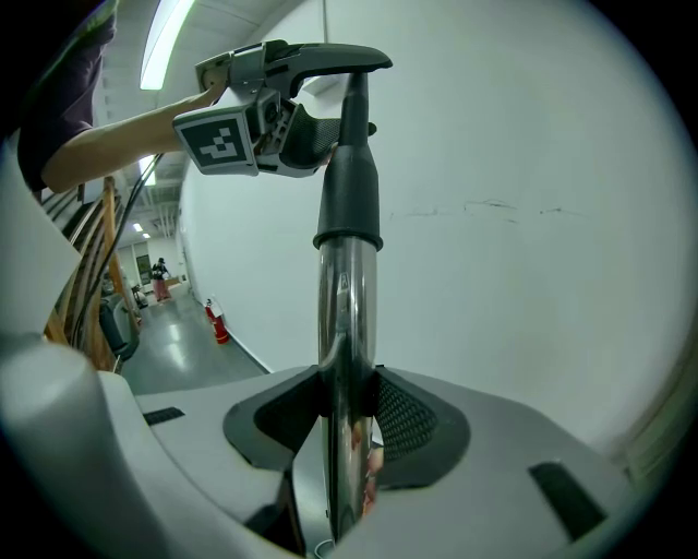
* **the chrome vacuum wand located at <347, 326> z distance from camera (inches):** 3.6
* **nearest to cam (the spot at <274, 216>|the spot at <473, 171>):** spot at <473, 171>
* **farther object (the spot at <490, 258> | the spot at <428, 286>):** spot at <428, 286>
